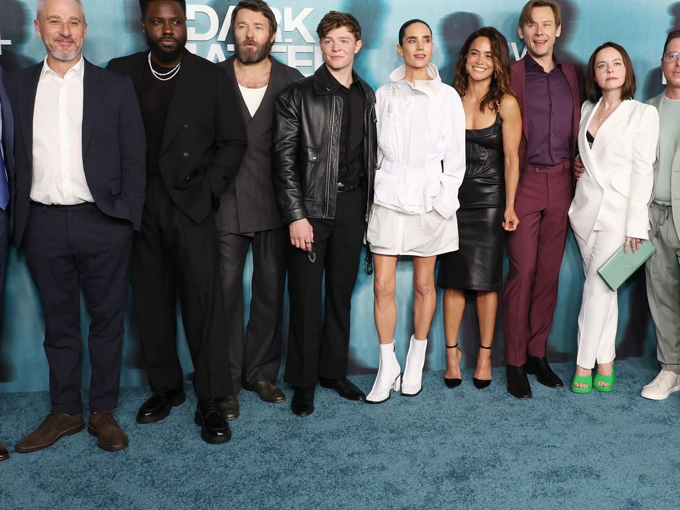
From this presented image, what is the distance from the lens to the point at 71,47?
3.14 metres

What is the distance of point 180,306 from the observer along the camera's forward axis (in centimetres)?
399

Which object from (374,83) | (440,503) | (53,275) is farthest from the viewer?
(374,83)

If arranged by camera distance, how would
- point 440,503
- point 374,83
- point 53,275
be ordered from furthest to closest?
point 374,83 → point 53,275 → point 440,503

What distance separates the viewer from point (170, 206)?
3.37m

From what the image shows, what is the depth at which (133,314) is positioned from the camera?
4054mm

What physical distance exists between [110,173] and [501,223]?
1941 millimetres

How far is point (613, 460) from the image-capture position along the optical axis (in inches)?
121

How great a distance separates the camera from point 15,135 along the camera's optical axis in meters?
3.20

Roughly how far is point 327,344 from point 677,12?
284cm

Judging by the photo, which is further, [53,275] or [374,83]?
[374,83]

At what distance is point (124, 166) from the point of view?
3.26 metres

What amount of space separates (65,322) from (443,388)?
192 cm

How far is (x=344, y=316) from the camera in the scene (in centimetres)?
376

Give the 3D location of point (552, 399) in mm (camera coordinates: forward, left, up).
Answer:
(3734, -1124, -762)

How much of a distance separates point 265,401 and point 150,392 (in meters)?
0.65

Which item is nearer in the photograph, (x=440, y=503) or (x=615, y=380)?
(x=440, y=503)

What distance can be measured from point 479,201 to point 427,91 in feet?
2.12

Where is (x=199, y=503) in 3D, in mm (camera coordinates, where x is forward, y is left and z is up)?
(2880, 528, -946)

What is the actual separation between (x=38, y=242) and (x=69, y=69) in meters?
0.77

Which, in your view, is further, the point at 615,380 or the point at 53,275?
the point at 615,380

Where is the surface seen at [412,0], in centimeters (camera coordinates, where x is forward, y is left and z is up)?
(390, -40, 142)

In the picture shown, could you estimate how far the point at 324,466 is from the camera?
3119 millimetres
